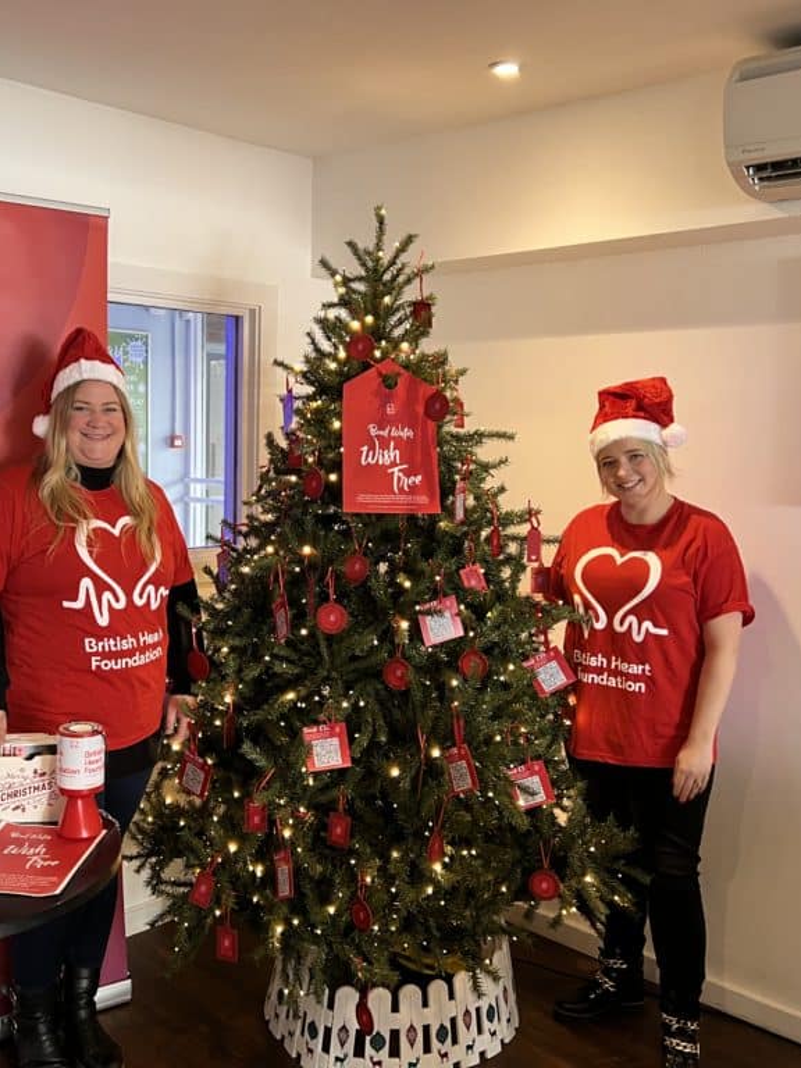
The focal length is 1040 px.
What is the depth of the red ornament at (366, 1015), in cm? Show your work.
Opposite edges: (360, 991), (369, 1035)
Physical span ≈ 10.3 cm
Apparent span = √((369 − 360)² + (1035 − 991)²) = 45 px
Depth = focal length × physical span ÷ apparent span = 1040 × 10.3 ÷ 45 = 238.0 cm
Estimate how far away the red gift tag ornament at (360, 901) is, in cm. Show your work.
Opposite edges: (357, 877), (365, 931)
Physical span ≈ 12.1 cm
Apparent span = √((365 − 357)² + (931 − 877)²) = 55 px
Depth = focal length × physical span ÷ apparent span = 1040 × 12.1 ÷ 55 = 228.8 cm
